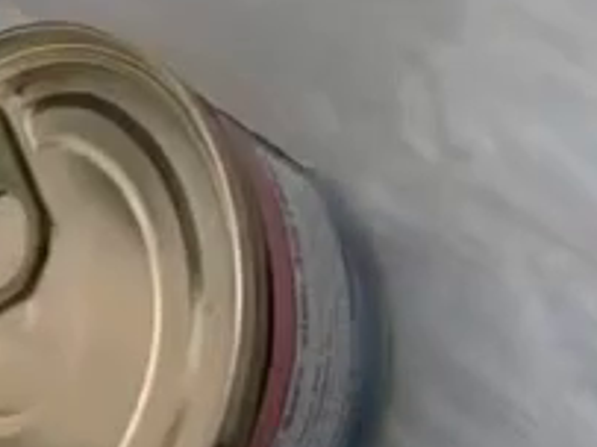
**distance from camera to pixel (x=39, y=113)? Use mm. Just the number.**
129

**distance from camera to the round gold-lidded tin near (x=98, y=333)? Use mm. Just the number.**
117

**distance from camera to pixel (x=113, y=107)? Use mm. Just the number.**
123

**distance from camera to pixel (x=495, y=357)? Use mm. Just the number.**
136

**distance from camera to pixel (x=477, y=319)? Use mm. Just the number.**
138

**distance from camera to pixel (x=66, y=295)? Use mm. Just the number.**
120

